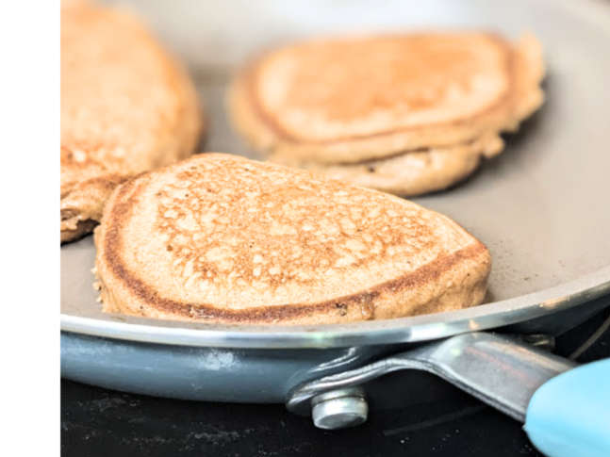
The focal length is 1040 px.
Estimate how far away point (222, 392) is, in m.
0.256
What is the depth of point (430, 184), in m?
0.339
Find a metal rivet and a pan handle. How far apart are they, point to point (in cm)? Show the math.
Metal rivet: at (339, 409), depth ≈ 24.3 cm
Pan handle: at (459, 367), depth ≈ 23.4 cm
Gap across the image ≈ 2.9 cm
Depth gap = 24.3 - 23.4 = 0.9 cm
Distance = sqrt(gap across the image^2 + depth gap^2) = sqrt(2.9^2 + 0.9^2) = 3.0 cm
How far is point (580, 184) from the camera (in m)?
0.351
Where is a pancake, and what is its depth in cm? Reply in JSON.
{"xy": [278, 250], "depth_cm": 26.7}
